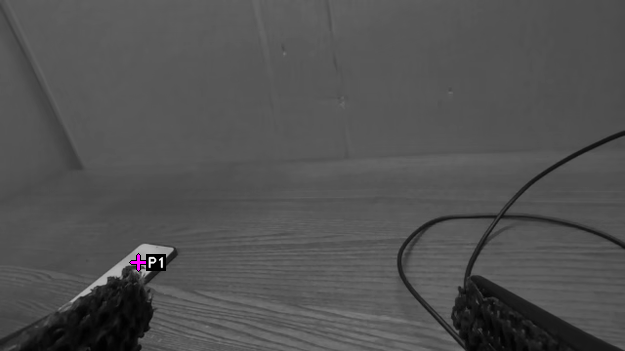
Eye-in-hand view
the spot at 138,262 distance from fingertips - 432 millimeters
